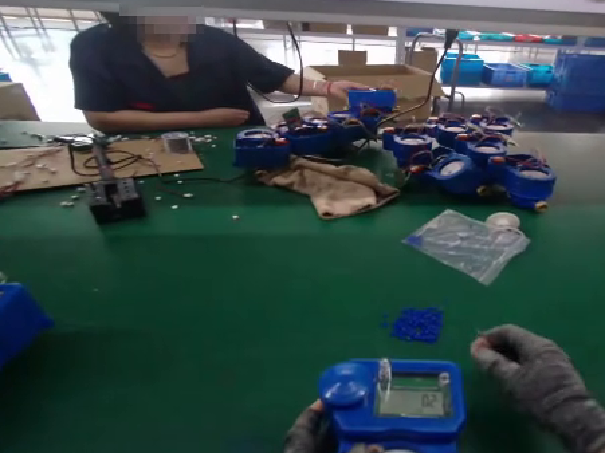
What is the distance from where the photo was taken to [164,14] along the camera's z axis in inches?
45.35

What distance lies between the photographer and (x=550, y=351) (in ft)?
1.085

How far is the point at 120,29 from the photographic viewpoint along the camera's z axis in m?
1.173

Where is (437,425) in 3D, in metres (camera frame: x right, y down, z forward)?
(0.101, 0.192, 0.315)

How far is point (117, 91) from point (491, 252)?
116.0 cm

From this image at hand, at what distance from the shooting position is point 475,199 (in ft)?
2.586

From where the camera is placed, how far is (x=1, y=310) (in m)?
0.511

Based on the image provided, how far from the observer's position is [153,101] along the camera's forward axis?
51.53 inches

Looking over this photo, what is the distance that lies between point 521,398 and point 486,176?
0.561 m

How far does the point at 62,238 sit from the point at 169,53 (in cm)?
75.5

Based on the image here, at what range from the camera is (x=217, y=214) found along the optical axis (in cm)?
86.0

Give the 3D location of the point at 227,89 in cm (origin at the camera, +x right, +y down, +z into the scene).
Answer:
(-22.2, -56.2, 133.6)

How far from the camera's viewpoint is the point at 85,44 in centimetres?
121.0

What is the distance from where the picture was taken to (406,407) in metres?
0.337

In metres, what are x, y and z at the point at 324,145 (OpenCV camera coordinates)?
(0.056, -0.264, 1.032)
